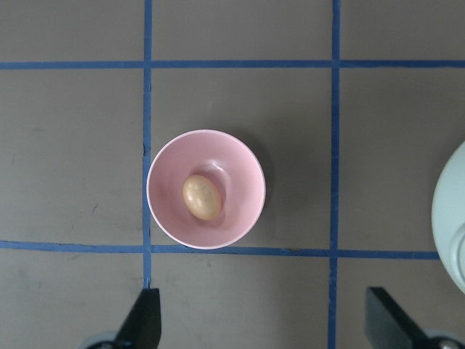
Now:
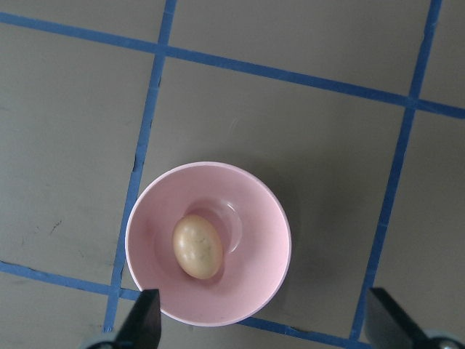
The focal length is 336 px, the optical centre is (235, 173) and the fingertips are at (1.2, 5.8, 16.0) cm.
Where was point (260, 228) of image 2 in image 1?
[244, 176]
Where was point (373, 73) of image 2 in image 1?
[302, 49]
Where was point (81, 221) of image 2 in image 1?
[112, 201]
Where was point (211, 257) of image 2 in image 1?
[212, 200]
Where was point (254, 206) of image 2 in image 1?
[236, 159]
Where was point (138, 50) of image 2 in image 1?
[131, 68]
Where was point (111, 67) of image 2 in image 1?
[114, 85]
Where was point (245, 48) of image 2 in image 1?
[207, 50]
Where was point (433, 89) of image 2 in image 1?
[348, 50]
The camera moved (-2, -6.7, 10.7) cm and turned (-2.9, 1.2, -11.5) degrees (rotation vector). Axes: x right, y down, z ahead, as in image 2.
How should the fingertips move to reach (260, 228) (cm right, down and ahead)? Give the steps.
In image 1: (244, 176)
Lens distortion: small
Without the rotation = (244, 176) rotated by (2.9, -1.2, 11.5) degrees = (238, 160)
Disparity in y = 160 − 228 = -68 px
Pixels from centre = 160 − 173 = -13 px
Depth = (focal length × move down − pixels from centre × move ahead) ÷ disparity = (336 × (-6.7) − (-13) × 10.7) ÷ (-68) = (-2251.2 − (-139.1)) ÷ (-68) = -2112.1 ÷ (-68) = 31.1 cm
Right of the camera = (x − centre x) × depth ÷ focal length = (260 − 235) × 31.1 ÷ 336 = 2.3 cm
Down from the camera = (y − centre y) × depth ÷ focal length = (228 − 173) × 31.1 ÷ 336 = 5.1 cm
Offset = (right, down, depth) − fingertips = (2.3, 5.1, 31.1) − (1.2, 5.8, 16.0) = (1.1, -0.7, 15.1) cm
Would closing now pinch that exact spot? no
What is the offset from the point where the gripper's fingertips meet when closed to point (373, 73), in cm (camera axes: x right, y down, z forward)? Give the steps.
In image 1: (302, 49)
Lens distortion: small
Without the rotation = (302, 49) rotated by (2.9, -1.2, 11.5) degrees = (321, 46)
Disparity in x = 321 − 373 = -52 px
Pixels from centre = 321 − 235 = 86 px
Depth = (focal length × move right − pixels from centre × move ahead) ÷ disparity = (336 × (-2) − 86 × 10.7) ÷ (-52) = (-672 − 920.2) ÷ (-52) = -1592.2 ÷ (-52) = 30.6 cm
Right of the camera = (x − centre x) × depth ÷ focal length = (373 − 235) × 30.6 ÷ 336 = 12.6 cm
Down from the camera = (y − centre y) × depth ÷ focal length = (73 − 173) × 30.6 ÷ 336 = -9.1 cm
Offset = (right, down, depth) − fingertips = (12.6, -9.1, 30.6) − (1.2, 5.8, 16.0) = (11.4, -14.9, 14.6) cm
Would closing now pinch that exact spot? no
